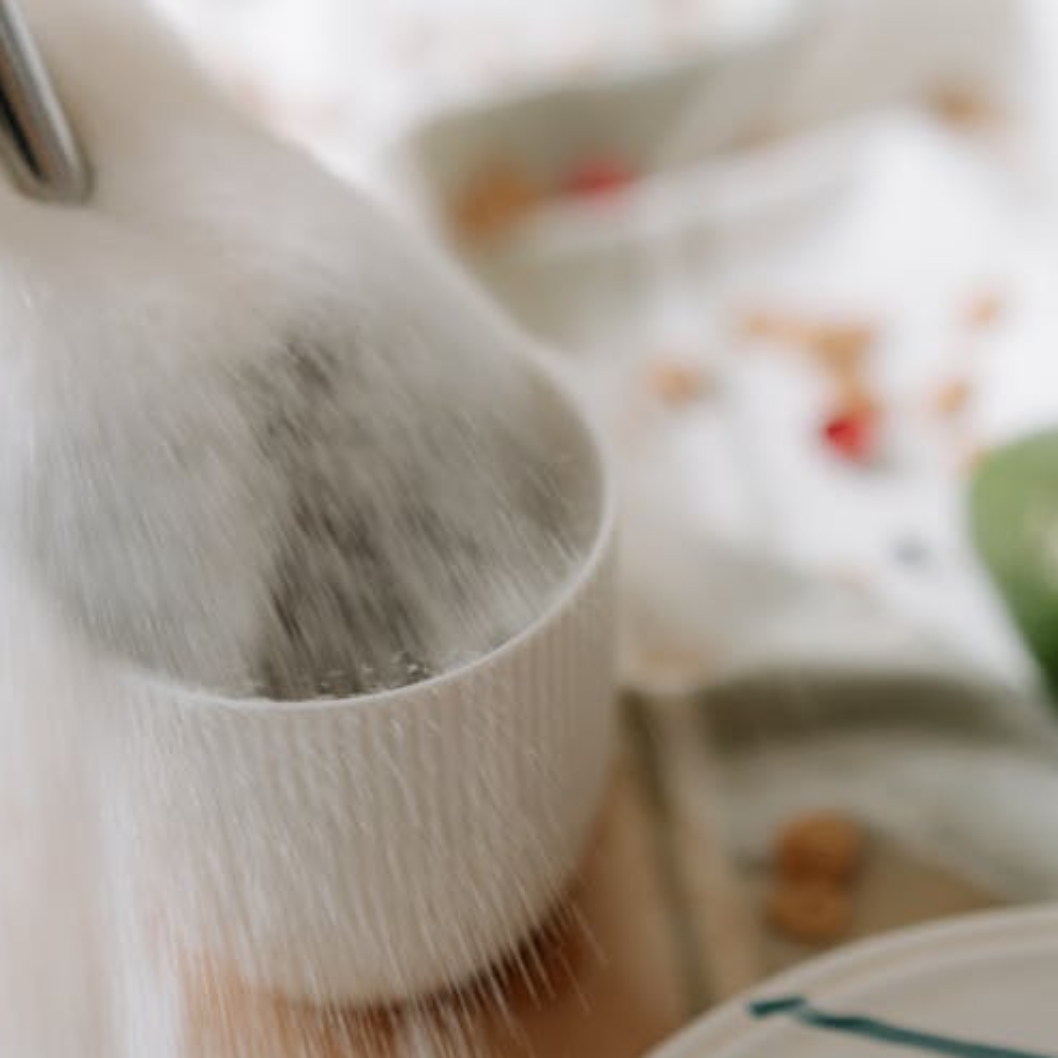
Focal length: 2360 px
How far is the white ceramic mug at column 393, row 806 from me, looking through this camera? Tell me briefly.
33.4 centimeters.
Distance of the mug rim at column 472, row 667 from the lens? Tell me briefly.
Depth: 32.9 centimeters.
Give the depth of the point at column 22, row 669 relative to the camera. Tell me briefly.
32.9 centimeters, roughly.
How far would I have to move to get from the white ceramic mug at column 393, row 806 to the mug rim at column 472, row 667 in a straight line? Tell me briefly.
Looks like 2.3 centimeters.
Camera-to-point at column 315, row 311 range? Tell me briefly.
That's 33.4 centimeters.
If I'm looking through this camera, how far away is the point at column 444, row 555? Tell me briefly.
Around 33.8 centimeters.
If I'm looking through this camera, how far away is the point at column 112, row 744? Tell me briefly.
The depth is 33.1 centimeters.
Straight-line distance, the point at column 444, row 555 to the point at column 112, row 744? Tell me briefly.
I get 5.4 centimeters.
